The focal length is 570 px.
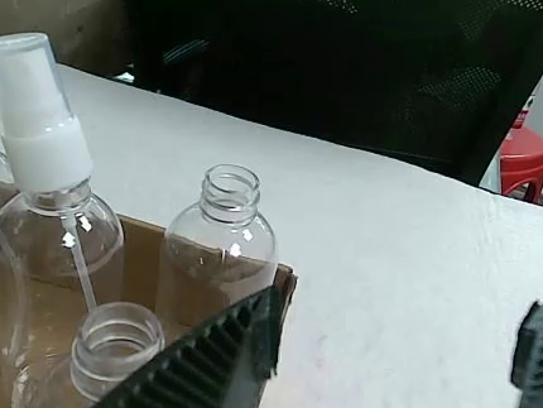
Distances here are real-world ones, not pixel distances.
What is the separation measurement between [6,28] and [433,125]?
2.881ft

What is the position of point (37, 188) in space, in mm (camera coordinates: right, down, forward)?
(-65, -4, 165)

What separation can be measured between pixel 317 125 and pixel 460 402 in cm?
41.2

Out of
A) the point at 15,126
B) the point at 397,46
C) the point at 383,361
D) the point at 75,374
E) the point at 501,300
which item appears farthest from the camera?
the point at 397,46

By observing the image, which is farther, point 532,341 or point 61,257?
point 61,257

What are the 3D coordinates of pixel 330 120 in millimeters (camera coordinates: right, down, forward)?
(65, -93, 629)

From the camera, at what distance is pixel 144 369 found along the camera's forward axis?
0.319 feet

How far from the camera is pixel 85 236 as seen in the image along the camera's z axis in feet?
0.582

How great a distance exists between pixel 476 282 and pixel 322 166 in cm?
14.7

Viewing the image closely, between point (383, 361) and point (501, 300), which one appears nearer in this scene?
point (383, 361)

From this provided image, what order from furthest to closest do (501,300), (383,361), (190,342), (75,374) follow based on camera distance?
(501,300), (383,361), (75,374), (190,342)

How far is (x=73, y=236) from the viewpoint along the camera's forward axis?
0.176 meters

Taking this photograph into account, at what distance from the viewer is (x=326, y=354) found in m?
0.284

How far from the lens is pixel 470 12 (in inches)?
19.34

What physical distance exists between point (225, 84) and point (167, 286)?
1.528 feet

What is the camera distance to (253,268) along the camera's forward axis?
196 millimetres

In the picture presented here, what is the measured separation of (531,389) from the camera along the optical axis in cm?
9.7

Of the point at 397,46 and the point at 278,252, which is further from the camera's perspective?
the point at 397,46

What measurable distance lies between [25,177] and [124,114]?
0.295m

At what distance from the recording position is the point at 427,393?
274 mm

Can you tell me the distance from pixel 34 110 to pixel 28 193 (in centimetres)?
2.4

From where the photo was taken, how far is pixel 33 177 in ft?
0.533

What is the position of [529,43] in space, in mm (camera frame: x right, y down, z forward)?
(230, -143, 497)
